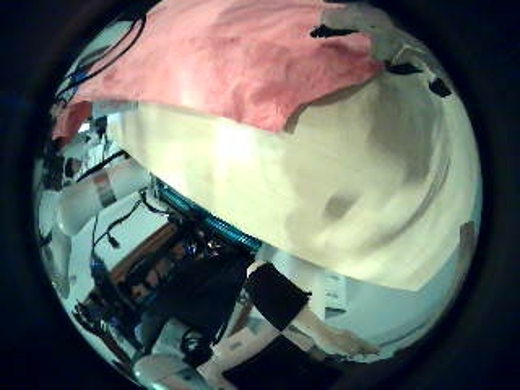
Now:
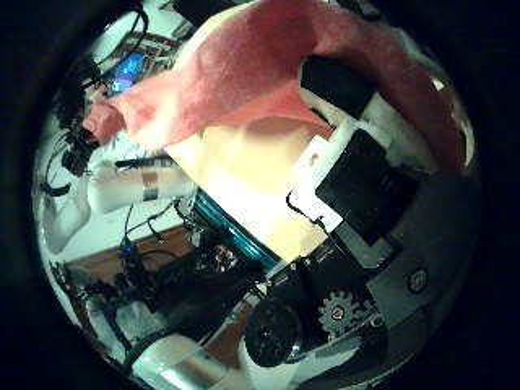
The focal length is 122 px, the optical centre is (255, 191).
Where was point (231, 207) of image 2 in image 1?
[178, 182]
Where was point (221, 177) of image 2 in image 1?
[159, 147]
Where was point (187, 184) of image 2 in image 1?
[143, 173]
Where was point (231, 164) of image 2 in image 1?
[162, 124]
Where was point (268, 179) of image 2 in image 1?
[204, 120]
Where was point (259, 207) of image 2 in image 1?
[205, 169]
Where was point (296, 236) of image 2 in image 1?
[271, 202]
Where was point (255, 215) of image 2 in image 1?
[205, 183]
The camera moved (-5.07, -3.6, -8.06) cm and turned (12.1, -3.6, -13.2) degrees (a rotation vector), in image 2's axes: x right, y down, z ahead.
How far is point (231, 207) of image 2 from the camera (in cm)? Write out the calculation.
Same point in image 1: (178, 182)
Lens distortion: too large to triangulate
Depth by eye ≈ 25.2 cm
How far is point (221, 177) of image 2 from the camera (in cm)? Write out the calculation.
Same point in image 1: (159, 147)
Lens distortion: too large to triangulate
Depth by eye ≈ 25.4 cm
